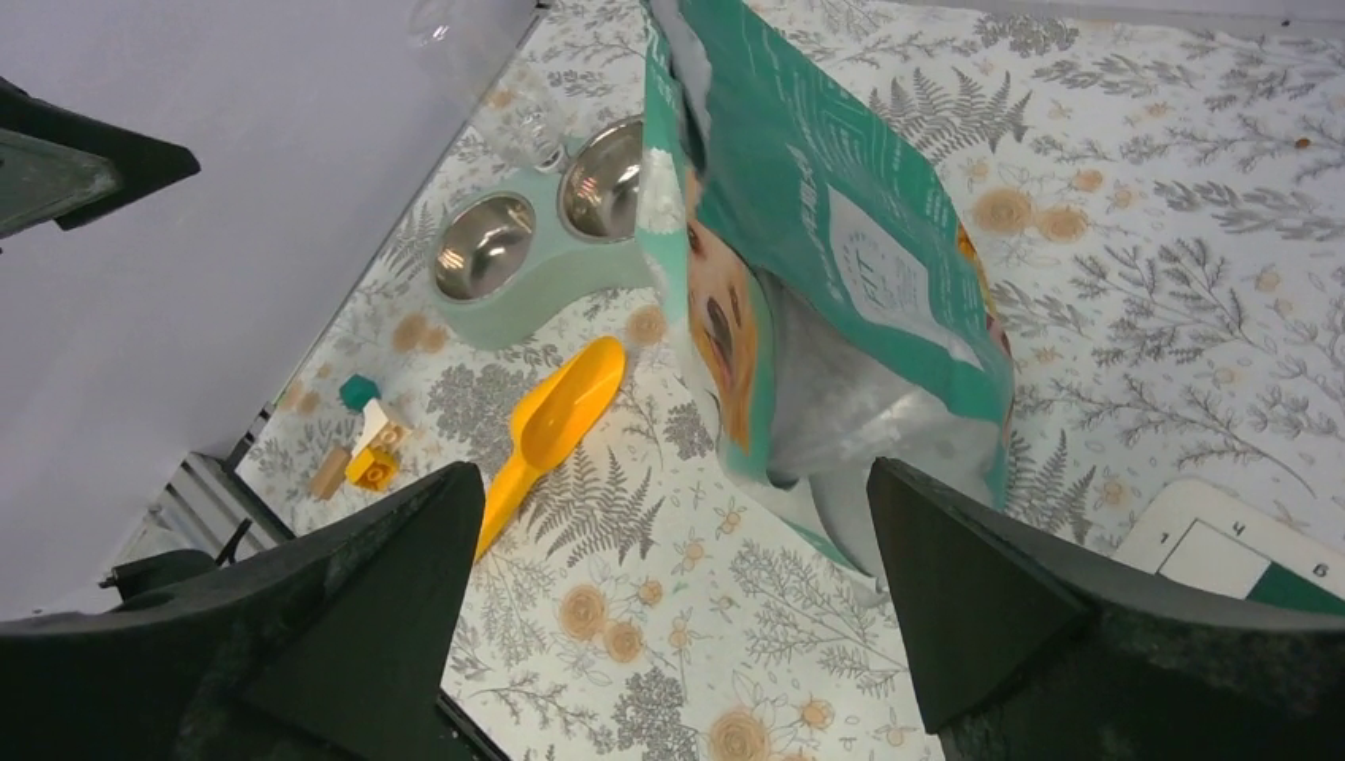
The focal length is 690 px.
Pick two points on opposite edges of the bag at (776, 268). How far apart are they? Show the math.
True span ≈ 14.4 cm
Edges: (663, 305), (953, 211)
Span in the image = sqrt((953 - 663)^2 + (305 - 211)^2) = 305 px
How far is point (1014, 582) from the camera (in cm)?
8.6
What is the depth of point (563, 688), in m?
0.497
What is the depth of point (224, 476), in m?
0.751
